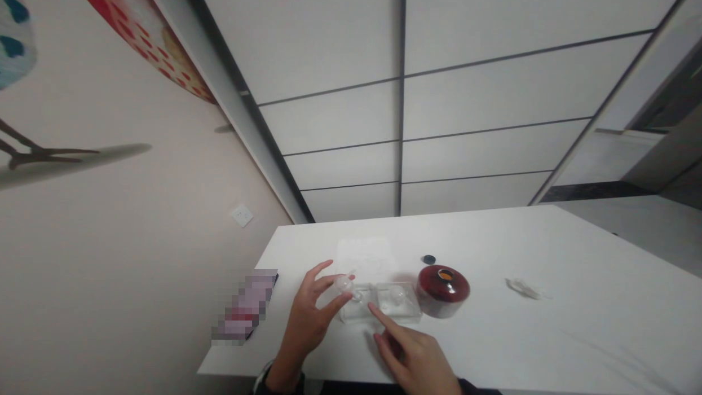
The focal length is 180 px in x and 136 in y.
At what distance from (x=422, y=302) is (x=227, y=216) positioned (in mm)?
651

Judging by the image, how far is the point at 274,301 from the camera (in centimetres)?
37.6

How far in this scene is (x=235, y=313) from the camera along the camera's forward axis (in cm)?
38.0

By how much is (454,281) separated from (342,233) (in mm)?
333

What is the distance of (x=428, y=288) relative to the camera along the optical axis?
297 mm

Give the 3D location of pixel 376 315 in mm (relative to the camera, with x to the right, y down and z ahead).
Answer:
(39, 250, 287)

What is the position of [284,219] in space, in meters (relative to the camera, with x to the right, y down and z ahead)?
(-0.360, 0.155, 0.931)

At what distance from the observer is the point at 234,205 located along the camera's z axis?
2.079 feet

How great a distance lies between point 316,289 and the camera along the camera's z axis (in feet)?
0.931

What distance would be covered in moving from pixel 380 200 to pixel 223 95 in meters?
0.844

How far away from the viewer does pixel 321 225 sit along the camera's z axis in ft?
1.974

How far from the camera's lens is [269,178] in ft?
2.660

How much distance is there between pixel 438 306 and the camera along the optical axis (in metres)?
0.305

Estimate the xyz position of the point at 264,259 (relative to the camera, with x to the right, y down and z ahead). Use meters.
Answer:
(-0.256, 0.243, 0.505)

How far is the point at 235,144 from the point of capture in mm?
669

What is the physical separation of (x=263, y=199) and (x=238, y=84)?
60.7 cm

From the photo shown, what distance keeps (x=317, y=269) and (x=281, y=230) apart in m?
0.381
